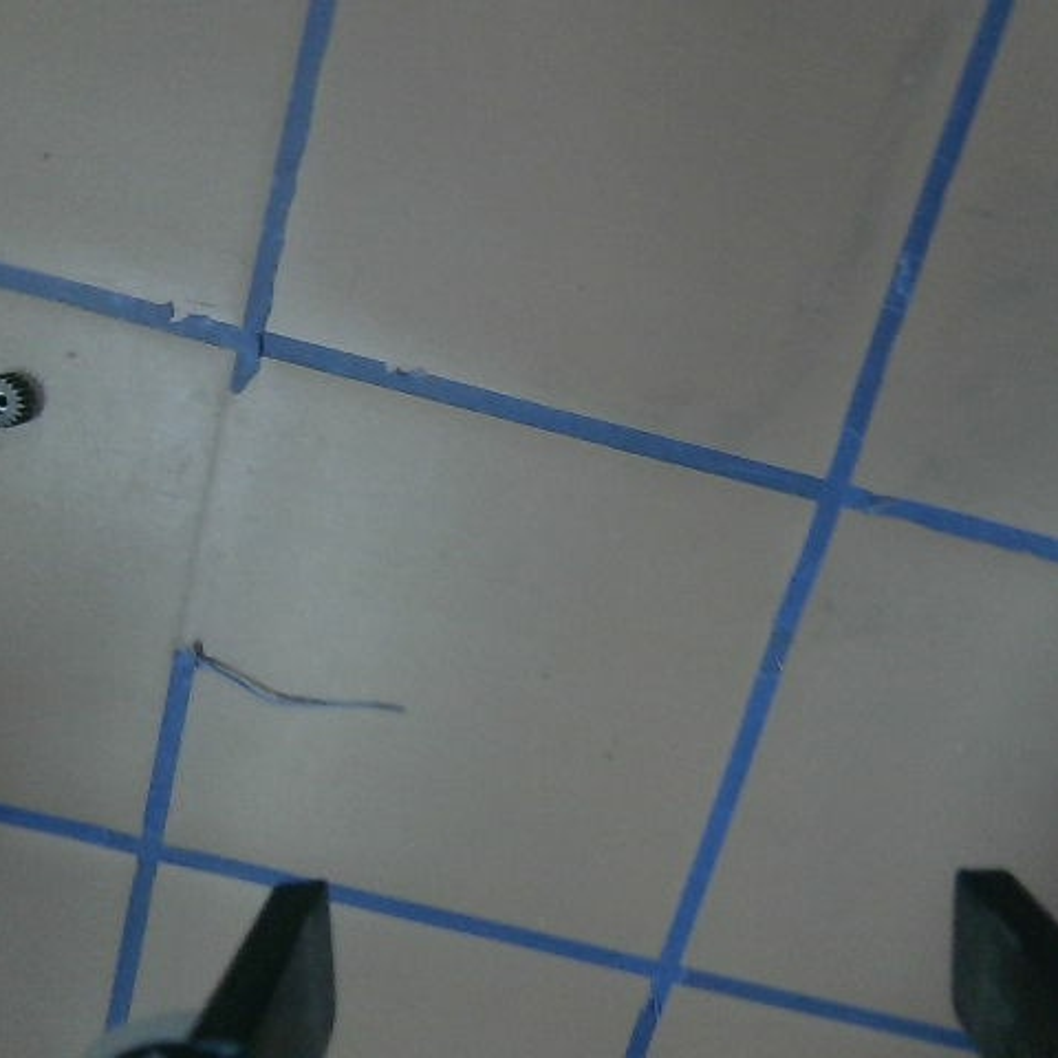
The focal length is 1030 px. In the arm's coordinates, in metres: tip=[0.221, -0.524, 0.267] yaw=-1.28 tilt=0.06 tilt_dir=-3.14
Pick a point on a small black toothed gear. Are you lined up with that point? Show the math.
Small black toothed gear: pixel (9, 397)
Spot straight below the gripper: (600, 552)
Error right in the image ≈ -0.238 m
Error up in the image ≈ 0.072 m
Image right, in the arm's axes = (cos(yaw), sin(yaw)) = (cos(-1.28), sin(-1.28)) = (0.287, -0.958)
Image up, in the arm's axes = (-sin(yaw), cos(yaw)) = (0.958, 0.287)
Move = error right × image right + error up × image up = -0.238 × (0.287, -0.958) + 0.072 × (0.958, 0.287) = (0.001, 0.249) m
New position = tip + move = (0.221, -0.524) + (0.001, 0.249) = (0.222, -0.275) m
Distance to move = √(0.001² + 0.249²) = 0.249 m
Lined up (within 0.02 m)? 0.249 ≥ 0.02, so no
